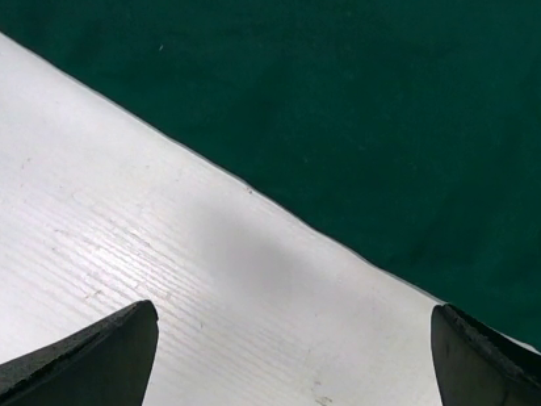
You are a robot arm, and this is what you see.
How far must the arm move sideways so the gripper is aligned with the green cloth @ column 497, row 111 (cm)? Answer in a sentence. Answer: In the left-right direction, the green cloth @ column 497, row 111 is displaced from the claw by 10.2 centimetres right.
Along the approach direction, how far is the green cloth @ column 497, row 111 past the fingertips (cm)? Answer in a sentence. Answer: Depth-wise, along the approach, the green cloth @ column 497, row 111 lies in front of the fingers by 15.6 centimetres.
